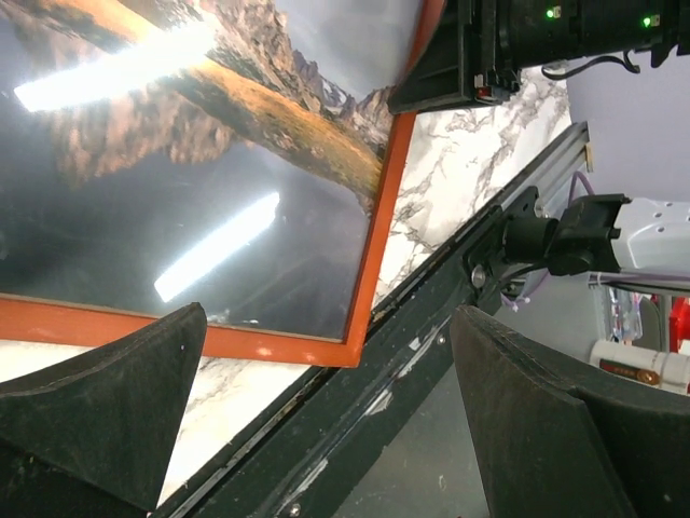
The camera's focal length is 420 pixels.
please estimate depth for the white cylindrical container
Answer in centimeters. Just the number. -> 76.4
